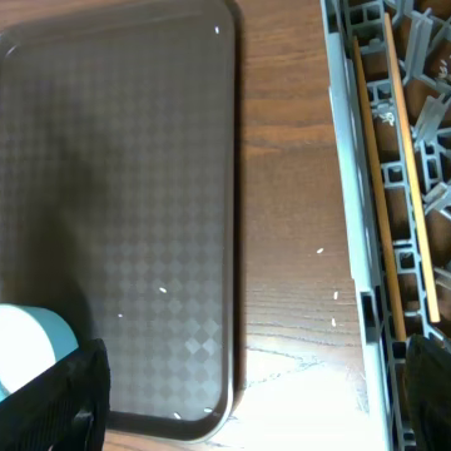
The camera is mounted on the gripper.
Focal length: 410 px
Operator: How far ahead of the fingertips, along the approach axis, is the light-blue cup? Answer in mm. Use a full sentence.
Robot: Along where the gripper points, the separation between its tips and the light-blue cup is 254 millimeters.
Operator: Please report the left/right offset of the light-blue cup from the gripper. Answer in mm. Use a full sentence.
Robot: To be in line with the light-blue cup, the fingertips should slide 250 millimeters to the left.
